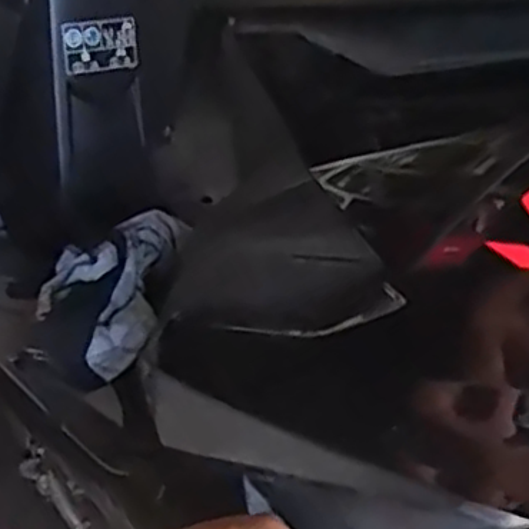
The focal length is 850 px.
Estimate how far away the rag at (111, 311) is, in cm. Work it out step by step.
Endpoints: (165, 211), (67, 382)
True size ≈ 16.3 cm
Apparent size = √((165 - 67)² + (382 - 211)²) = 197 px
Distance = focal length · true size / apparent size = 850 · 16.3 / 197 = 70.3 cm
